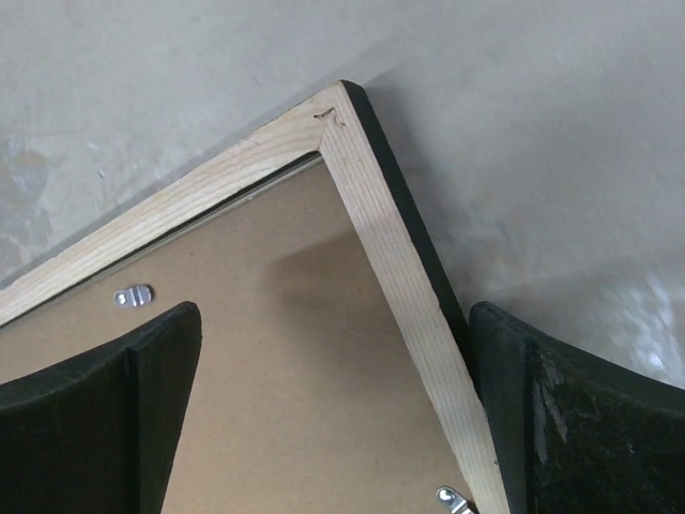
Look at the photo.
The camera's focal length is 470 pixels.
The surface at (145, 177) — depth?
Answer: about 19.2 cm
What's the camera depth reading for the surface at (523, 292)?
Answer: about 14.4 cm
Find the real distance, not the image one, between the surface at (523, 292) and the surface at (56, 356).
Answer: about 22.2 cm
Give me the range from the camera to the surface at (389, 95).
Answer: about 14.7 cm
how much farther is the surface at (56, 356) compared to the surface at (36, 404)
Answer: about 16.1 cm
I need to know if the surface at (395, 48) is closer than 8 cm to the camera. True or false?
Answer: false
If I'm looking through this camera, how far away is the surface at (594, 350)?
Answer: about 13.9 cm
